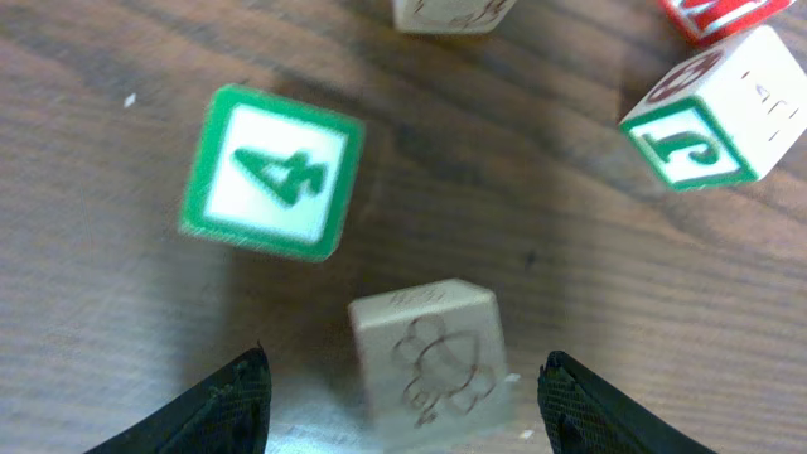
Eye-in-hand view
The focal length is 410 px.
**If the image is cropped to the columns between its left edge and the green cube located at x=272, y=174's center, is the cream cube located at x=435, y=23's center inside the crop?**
no

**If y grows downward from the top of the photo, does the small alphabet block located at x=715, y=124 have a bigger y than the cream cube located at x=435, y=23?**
yes

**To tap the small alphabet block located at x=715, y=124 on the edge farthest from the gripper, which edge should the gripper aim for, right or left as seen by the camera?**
right

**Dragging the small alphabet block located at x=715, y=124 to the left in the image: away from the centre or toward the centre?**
toward the centre

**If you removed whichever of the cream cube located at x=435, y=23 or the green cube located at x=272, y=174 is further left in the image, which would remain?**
the cream cube

